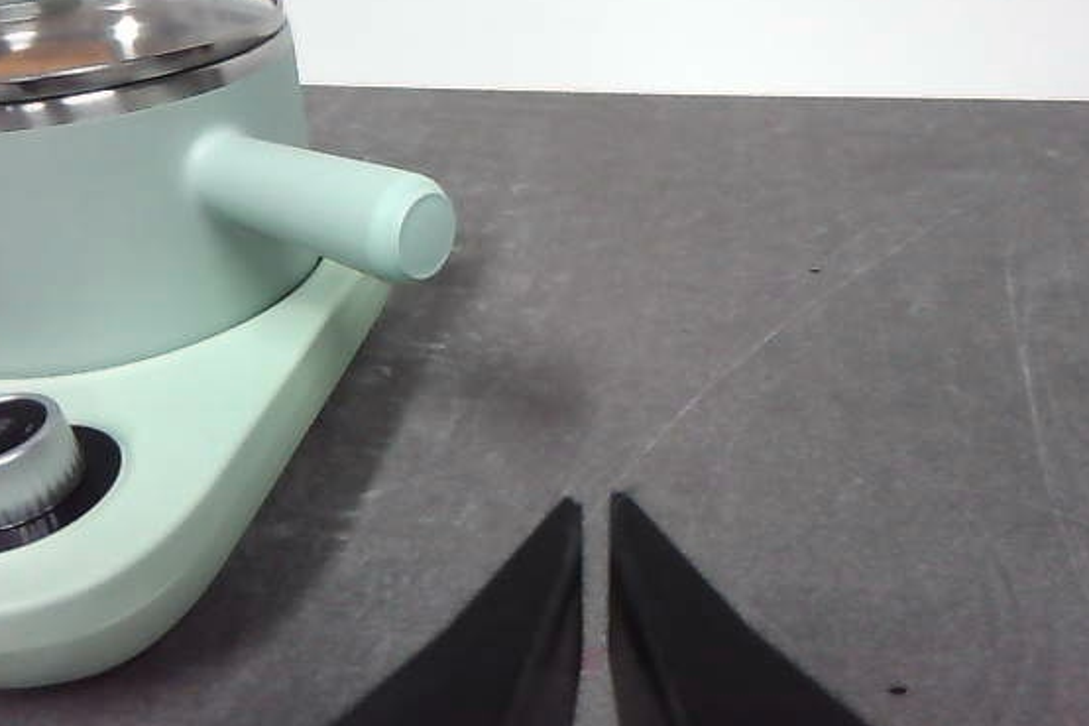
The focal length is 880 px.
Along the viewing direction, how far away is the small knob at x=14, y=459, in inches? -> It's 8.7 in away.
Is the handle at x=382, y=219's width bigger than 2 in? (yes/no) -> no
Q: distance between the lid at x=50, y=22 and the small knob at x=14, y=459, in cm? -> My estimate is 13.1 cm.
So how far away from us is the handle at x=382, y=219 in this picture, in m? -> That's 0.240 m.
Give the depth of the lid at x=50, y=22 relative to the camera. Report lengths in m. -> Looks like 0.264 m.
